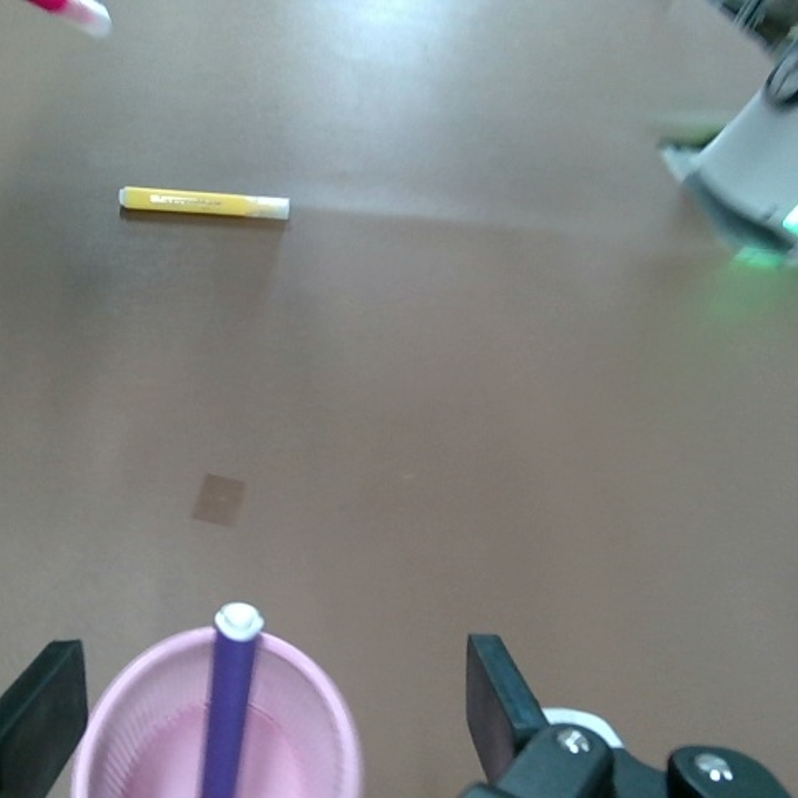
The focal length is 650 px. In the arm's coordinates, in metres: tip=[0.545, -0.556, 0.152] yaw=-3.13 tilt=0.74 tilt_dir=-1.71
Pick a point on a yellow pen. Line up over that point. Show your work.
Yellow pen: pixel (135, 198)
Going straight down, the gripper lands at: (254, 751)
Offset right in the image ≈ -0.114 m
Offset up in the image ≈ 0.396 m
Image right, in the arm's axes = (cos(yaw), sin(yaw)) = (cos(-3.13), sin(-3.13)) = (-1.000, -0.012)
Image up, in the arm's axes = (-sin(yaw), cos(yaw)) = (0.012, -1.000)
Move = offset right * image right + offset up * image up = -0.114 * (-1.000, -0.012) + 0.396 * (0.012, -1.000) = (0.119, -0.395) m
New position = tip + move = (0.545, -0.556) + (0.119, -0.395) = (0.664, -0.951) m
Length of the move = sqrt(0.119^2 + (-0.395)^2) = 0.413 m
Lined up already (within 0.02 m)? 0.413 >= 0.02, so no
